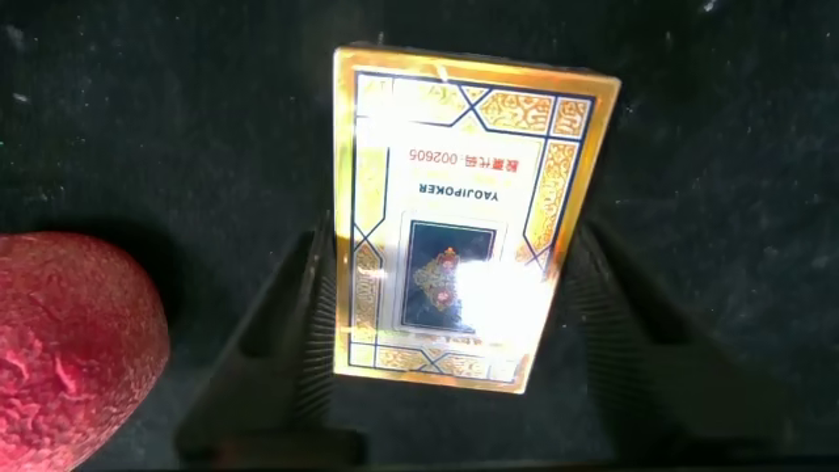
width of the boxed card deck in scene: 6.2 cm
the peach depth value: 10.1 cm
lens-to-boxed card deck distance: 10.7 cm
